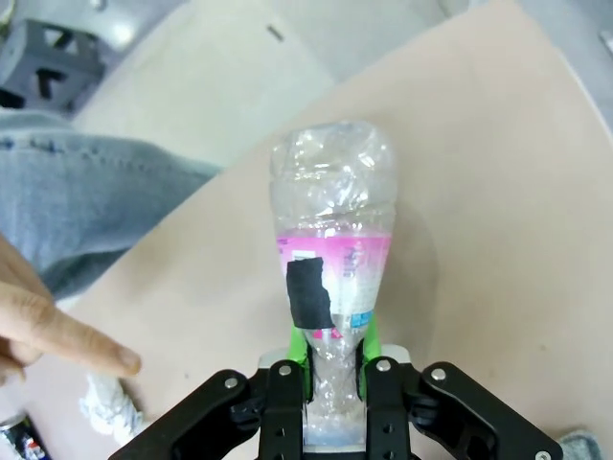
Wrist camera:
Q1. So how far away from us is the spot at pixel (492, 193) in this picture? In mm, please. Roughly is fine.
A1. 160 mm.

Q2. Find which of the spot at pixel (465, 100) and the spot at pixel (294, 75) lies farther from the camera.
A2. The spot at pixel (294, 75).

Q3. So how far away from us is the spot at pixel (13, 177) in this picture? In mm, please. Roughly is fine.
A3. 283 mm.

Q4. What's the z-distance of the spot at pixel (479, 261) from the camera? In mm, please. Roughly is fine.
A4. 165 mm.

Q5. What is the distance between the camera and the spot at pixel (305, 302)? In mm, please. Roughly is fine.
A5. 112 mm.

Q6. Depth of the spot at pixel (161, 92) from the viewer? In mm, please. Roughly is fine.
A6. 1286 mm.

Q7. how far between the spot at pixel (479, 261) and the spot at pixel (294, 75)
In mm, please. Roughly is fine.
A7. 1116 mm.

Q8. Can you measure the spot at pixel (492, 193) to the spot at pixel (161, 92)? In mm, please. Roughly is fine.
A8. 1439 mm.

